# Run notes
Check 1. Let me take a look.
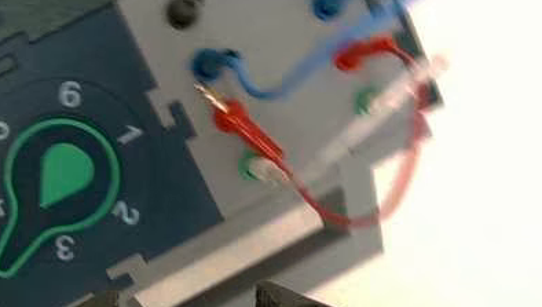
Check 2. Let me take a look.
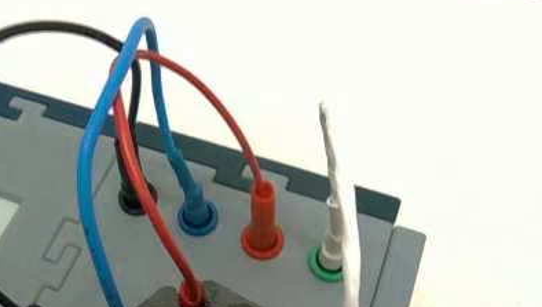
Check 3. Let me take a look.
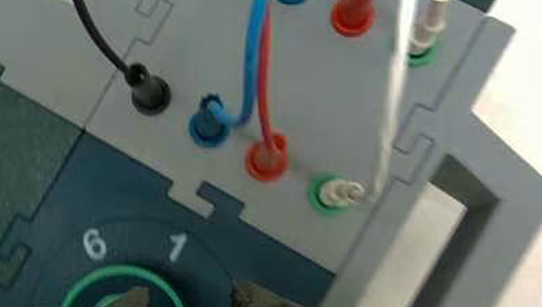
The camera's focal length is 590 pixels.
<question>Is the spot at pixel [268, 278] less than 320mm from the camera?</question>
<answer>Yes</answer>
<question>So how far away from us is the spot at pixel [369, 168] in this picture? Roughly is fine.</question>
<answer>207mm</answer>
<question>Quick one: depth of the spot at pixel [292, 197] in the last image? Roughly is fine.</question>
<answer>204mm</answer>
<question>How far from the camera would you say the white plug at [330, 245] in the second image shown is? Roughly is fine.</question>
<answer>194mm</answer>
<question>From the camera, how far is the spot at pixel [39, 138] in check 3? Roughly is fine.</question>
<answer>203mm</answer>
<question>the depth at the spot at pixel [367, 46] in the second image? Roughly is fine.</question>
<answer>348mm</answer>
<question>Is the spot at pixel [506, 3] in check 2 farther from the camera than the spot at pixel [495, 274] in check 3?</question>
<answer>Yes</answer>
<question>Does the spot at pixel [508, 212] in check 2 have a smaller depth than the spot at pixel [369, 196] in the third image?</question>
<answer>No</answer>
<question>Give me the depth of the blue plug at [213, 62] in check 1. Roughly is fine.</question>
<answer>240mm</answer>
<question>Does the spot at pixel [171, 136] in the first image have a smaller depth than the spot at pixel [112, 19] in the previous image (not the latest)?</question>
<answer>Yes</answer>
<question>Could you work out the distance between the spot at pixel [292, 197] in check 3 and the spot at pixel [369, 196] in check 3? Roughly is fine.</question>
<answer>25mm</answer>
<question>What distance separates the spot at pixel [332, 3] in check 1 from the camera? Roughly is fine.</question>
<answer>256mm</answer>
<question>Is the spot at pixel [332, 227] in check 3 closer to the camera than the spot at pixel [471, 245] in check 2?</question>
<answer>Yes</answer>
